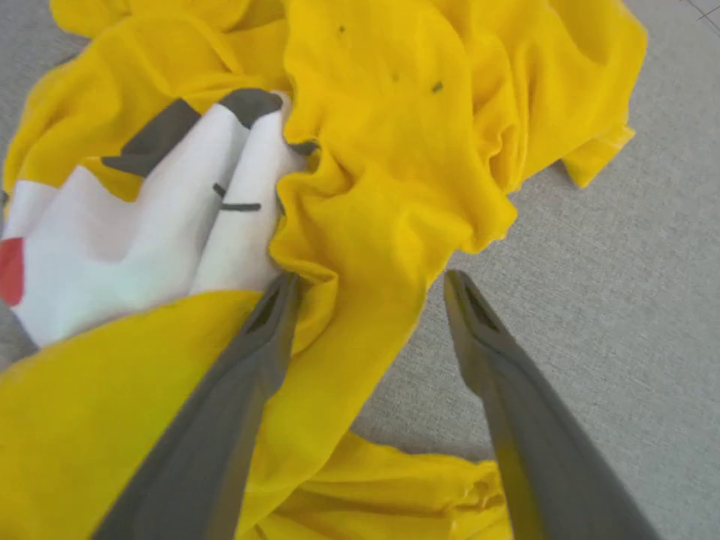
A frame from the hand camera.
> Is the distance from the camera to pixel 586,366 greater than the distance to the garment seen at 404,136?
Yes.
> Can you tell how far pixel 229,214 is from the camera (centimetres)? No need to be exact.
11 centimetres.
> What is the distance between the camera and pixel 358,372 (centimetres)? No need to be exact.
11 centimetres.
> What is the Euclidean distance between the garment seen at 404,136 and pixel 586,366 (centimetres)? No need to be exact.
12 centimetres.
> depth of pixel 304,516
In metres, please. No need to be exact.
0.12 metres.
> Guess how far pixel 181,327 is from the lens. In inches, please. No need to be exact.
4 inches.
